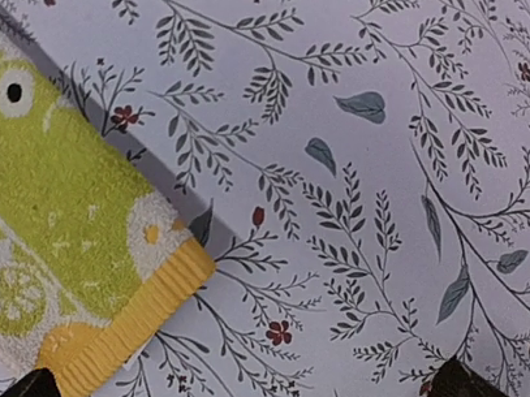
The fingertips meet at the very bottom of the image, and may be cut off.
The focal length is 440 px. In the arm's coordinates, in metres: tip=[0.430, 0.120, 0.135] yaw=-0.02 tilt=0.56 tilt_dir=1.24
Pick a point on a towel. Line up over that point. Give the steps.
Towel: at (46, 240)
Where the gripper would land: (198, 295)
Offset right in the image ~ -0.075 m
Offset up in the image ~ 0.031 m
Image right, in the arm's axes = (cos(yaw), sin(yaw)) = (cos(-0.02), sin(-0.02)) = (1.000, -0.020)
Image up, in the arm's axes = (-sin(yaw), cos(yaw)) = (0.020, 1.000)
Move = offset right * image right + offset up * image up = -0.075 * (1.000, -0.020) + 0.031 * (0.020, 1.000) = (-0.074, 0.033) m
New position = tip + move = (0.430, 0.120) + (-0.074, 0.033) = (0.356, 0.153) m
Distance to move = sqrt((-0.074)**2 + 0.033**2) = 0.081 m
Lined up before moving (within 0.02 m)? 0.081 >= 0.02, so no
